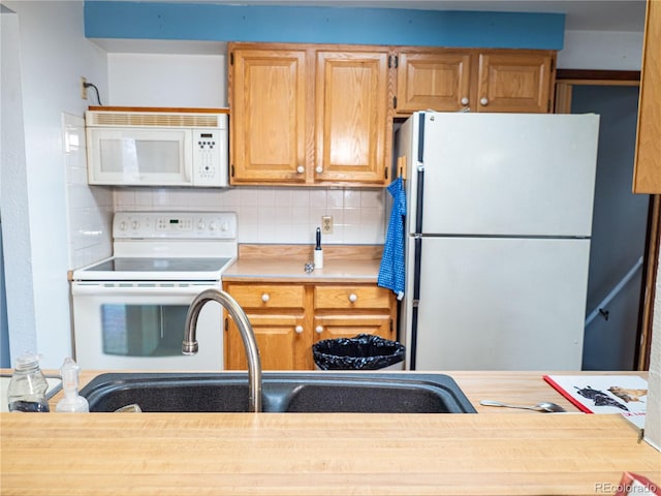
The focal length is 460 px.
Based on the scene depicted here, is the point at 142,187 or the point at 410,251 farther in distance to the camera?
the point at 142,187

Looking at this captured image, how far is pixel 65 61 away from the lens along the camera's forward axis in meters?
2.25

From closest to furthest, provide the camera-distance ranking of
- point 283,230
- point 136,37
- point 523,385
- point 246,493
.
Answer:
point 246,493
point 523,385
point 136,37
point 283,230

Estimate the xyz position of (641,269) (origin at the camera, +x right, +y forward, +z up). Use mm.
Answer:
(2085, 3047, -142)

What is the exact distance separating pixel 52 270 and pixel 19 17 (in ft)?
3.55

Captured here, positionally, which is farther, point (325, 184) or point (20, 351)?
point (325, 184)

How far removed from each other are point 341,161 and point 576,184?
47.1 inches

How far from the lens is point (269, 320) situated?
7.81 feet

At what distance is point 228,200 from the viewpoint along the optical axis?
2881 millimetres

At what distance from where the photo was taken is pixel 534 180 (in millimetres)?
2170

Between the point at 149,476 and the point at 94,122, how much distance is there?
94.9 inches

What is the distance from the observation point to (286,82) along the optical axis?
249 centimetres

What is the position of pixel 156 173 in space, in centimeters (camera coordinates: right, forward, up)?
(-96, 251, 41)

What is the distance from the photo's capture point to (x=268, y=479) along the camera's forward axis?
0.50 metres

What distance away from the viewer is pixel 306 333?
2.40m

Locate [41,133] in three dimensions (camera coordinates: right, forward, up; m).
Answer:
(-1.29, 2.04, 0.51)

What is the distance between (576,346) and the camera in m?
2.29

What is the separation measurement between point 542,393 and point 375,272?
1.49 metres

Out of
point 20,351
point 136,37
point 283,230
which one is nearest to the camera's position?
point 20,351

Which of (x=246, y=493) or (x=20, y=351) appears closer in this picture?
(x=246, y=493)

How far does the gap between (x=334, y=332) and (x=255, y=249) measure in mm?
815

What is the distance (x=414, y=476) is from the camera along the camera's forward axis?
1.65 feet

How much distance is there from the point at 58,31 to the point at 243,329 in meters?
2.14
